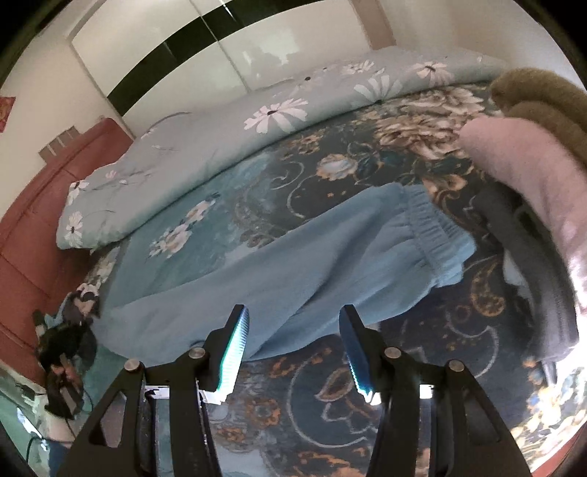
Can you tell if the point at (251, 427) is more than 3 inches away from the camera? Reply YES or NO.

YES.

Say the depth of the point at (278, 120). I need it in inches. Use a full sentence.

The distance between the lens and the point at (278, 120) is 19.0 inches.

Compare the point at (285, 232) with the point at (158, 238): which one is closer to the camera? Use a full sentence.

Between the point at (285, 232) and the point at (158, 238), the one more in the foreground is the point at (285, 232).

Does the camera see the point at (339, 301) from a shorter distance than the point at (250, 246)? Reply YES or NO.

YES.

